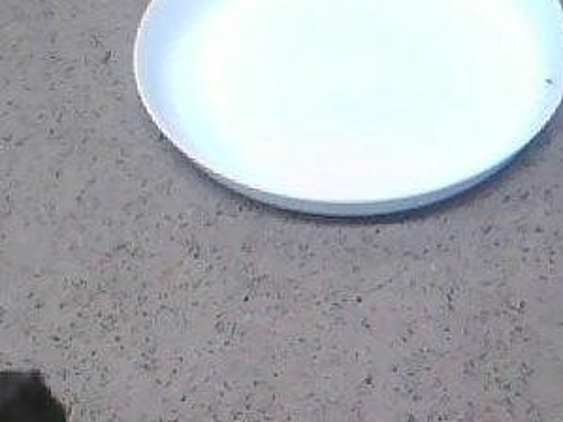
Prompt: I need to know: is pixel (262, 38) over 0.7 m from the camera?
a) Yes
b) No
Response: b)

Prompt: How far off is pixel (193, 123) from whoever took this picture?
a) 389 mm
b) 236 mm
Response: a)

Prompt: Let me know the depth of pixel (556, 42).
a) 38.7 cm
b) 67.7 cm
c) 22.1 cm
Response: a)

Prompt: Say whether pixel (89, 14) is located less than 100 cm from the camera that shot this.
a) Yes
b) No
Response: a)

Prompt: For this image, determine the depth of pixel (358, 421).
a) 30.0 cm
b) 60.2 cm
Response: a)

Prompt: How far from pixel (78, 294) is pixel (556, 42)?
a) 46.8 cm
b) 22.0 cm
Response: b)

